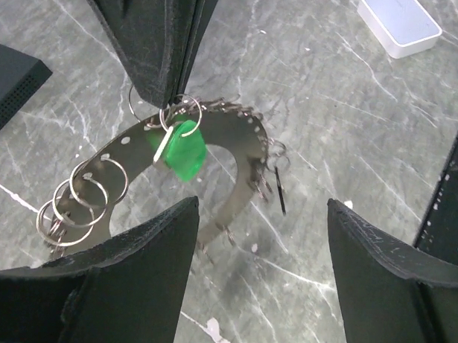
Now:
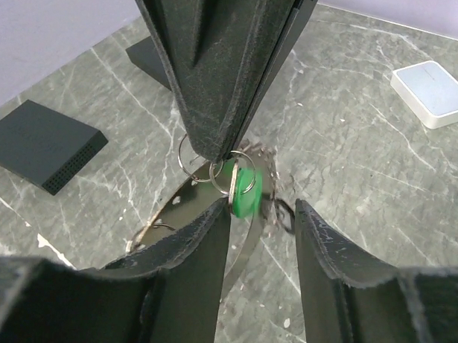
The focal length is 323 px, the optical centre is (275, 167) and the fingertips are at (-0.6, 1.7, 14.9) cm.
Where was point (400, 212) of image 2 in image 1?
[362, 141]
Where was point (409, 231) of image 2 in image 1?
[369, 158]
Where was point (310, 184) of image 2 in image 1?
[275, 115]
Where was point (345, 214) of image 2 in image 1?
[310, 144]
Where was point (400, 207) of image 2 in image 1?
[362, 137]
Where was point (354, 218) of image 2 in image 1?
[319, 148]
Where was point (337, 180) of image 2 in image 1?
[302, 111]
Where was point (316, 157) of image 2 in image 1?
[280, 88]
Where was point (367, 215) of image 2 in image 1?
[331, 145]
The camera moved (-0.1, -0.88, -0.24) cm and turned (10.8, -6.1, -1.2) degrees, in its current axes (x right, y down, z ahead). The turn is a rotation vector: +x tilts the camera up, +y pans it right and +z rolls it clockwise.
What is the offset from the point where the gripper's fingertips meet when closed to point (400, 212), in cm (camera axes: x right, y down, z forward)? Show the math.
Match in image 1: (362, 141)
Lens distortion: small
Without the rotation = (362, 141) rotated by (-10.8, 6.1, 1.2) degrees = (400, 205)
Disparity in y = 205 - 212 = -7 px, too small to triangulate
Estimated depth ≈ 35.6 cm
Right of the camera = (x - centre x) · depth / focal length = (400 - 275) · 35.6 / 323 = 13.8 cm
Down from the camera = (y - centre y) · depth / focal length = (212 - 167) · 35.6 / 323 = 5.0 cm
From the fingertips = (right, down, depth) - fingertips = (13.8, 5.0, 35.6) - (-0.6, 1.7, 14.9) = (14.4, 3.3, 20.7) cm
Would the fingertips close on that exact spot? no
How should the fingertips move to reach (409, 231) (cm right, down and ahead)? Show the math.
Match in image 1: (369, 158)
Lens distortion: small
Without the rotation = (369, 158) rotated by (-10.8, 6.1, 1.2) degrees = (409, 223)
Disparity in y = 223 - 231 = -8 px, too small to triangulate
Estimated depth ≈ 34.2 cm
Right of the camera = (x - centre x) · depth / focal length = (409 - 275) · 34.2 / 323 = 14.2 cm
Down from the camera = (y - centre y) · depth / focal length = (231 - 167) · 34.2 / 323 = 6.8 cm
From the fingertips = (right, down, depth) - fingertips = (14.2, 6.8, 34.2) - (-0.6, 1.7, 14.9) = (14.8, 5.1, 19.3) cm
Would the fingertips close on that exact spot? no
